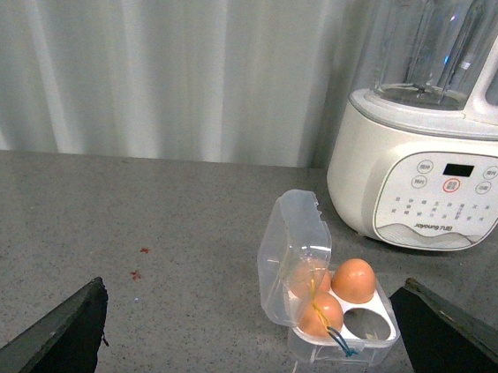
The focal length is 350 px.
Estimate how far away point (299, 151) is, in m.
0.69
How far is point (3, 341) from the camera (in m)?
0.33
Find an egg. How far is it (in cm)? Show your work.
Location: (353, 282)
Edges: (347, 301), (363, 260)
Size in the image = √((363 − 347)² + (301 − 260)²) = 44 px
Actual size ≈ 4.5 cm
Distance from the camera = focal length × actual size / size in the image = 350 × 4.5 / 44 = 35.8 cm
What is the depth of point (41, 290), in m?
0.39
